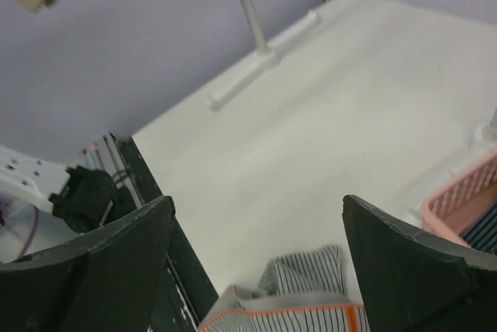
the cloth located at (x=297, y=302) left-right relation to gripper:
right
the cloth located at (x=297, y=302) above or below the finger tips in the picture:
below
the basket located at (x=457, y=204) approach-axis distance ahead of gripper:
11.7 cm
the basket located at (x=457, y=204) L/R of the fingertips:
right
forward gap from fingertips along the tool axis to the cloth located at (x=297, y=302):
0.7 cm
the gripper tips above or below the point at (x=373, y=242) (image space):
above
